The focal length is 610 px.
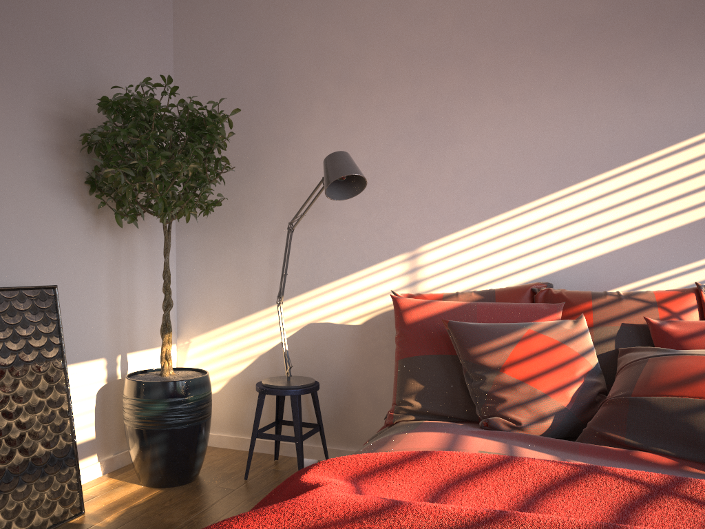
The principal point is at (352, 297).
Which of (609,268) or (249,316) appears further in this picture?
(249,316)

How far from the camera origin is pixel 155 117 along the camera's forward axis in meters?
2.91

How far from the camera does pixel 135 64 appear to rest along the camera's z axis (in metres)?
3.38

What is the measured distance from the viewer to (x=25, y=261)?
2740 mm

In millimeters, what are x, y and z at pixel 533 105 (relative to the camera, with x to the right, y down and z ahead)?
(878, -934, 2963)

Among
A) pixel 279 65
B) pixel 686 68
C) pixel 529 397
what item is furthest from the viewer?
pixel 279 65

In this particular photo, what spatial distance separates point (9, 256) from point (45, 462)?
903 millimetres

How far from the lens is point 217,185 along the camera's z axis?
3620mm

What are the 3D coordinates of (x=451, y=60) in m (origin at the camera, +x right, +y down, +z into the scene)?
(0.50, -1.21, 3.09)

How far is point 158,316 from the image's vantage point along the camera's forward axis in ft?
11.8

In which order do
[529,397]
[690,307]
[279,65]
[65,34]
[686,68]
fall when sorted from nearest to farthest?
1. [529,397]
2. [690,307]
3. [686,68]
4. [65,34]
5. [279,65]

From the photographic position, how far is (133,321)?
3.41 m

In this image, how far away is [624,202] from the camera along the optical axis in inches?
112

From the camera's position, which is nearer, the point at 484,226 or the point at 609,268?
the point at 609,268

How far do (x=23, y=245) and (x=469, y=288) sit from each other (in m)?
2.12

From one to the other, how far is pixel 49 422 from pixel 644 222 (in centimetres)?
279

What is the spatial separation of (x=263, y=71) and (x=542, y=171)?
166cm

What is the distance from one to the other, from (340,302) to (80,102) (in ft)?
5.43

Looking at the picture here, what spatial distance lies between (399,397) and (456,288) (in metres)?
0.88

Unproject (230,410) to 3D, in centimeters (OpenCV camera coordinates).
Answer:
(-73, 68, 367)

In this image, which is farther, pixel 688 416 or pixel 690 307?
pixel 690 307

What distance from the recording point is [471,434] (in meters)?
2.02

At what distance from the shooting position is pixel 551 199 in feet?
9.70
